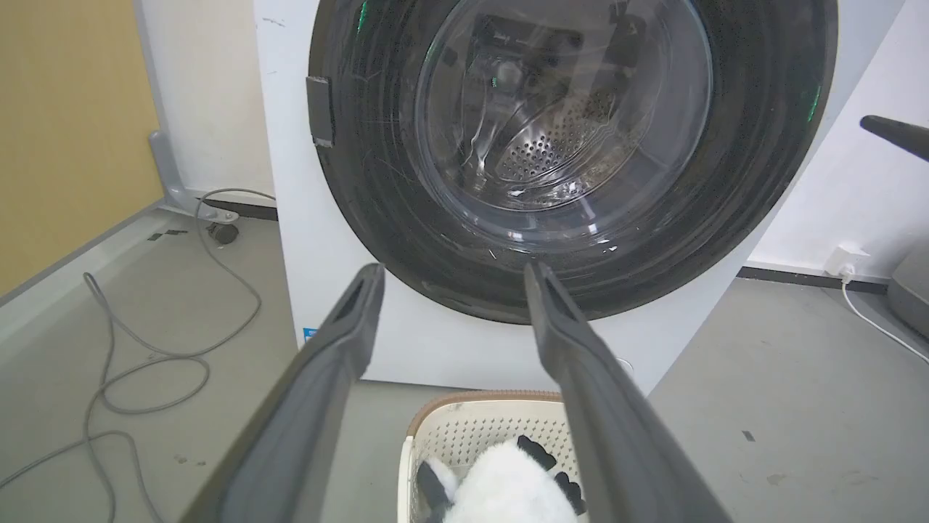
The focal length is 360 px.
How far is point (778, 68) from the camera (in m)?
0.30
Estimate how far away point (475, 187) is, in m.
0.46
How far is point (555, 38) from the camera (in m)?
0.36
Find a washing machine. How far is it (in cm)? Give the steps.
Location: (575, 135)
Endpoints: (277, 196), (782, 196)
Span in pixels = 782 - 277 = 505 px
Physical span ≈ 55.7 cm
Distance = focal length × physical span / span in pixels = 360 × 55.7 / 505 = 39.7 cm
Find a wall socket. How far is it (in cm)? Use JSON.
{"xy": [846, 258], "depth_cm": 107.2}
